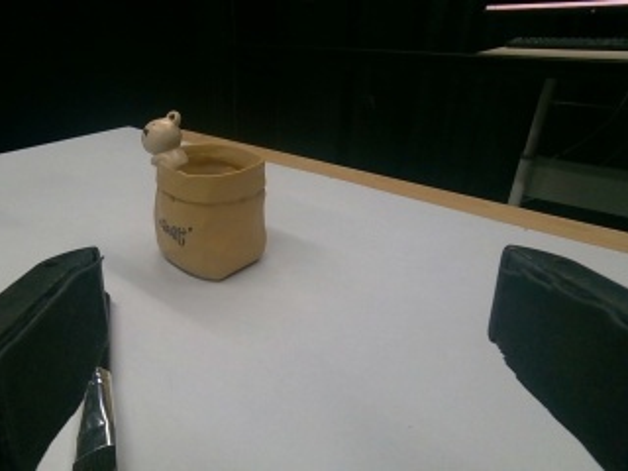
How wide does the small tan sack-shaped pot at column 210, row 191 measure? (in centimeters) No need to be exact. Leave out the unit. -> 8
